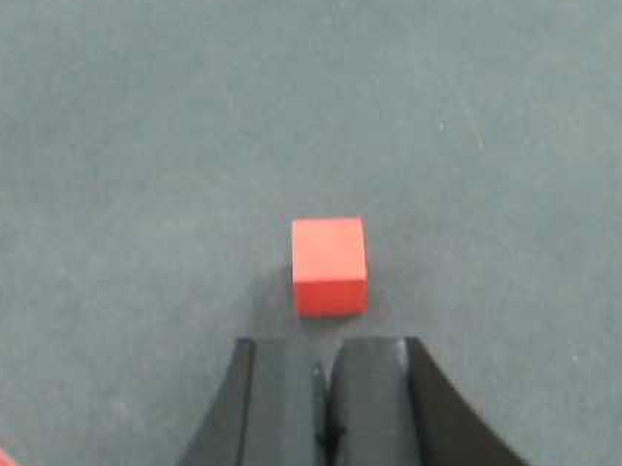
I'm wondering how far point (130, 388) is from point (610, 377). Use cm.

Looks like 22.2 centimeters.

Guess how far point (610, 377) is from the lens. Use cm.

Estimated at 34.0 centimeters.

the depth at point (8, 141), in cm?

The depth is 43.6 centimeters.

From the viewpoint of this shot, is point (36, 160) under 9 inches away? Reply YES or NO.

NO.

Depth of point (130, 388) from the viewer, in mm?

The depth is 345 millimeters.

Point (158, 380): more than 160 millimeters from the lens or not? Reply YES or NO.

YES.

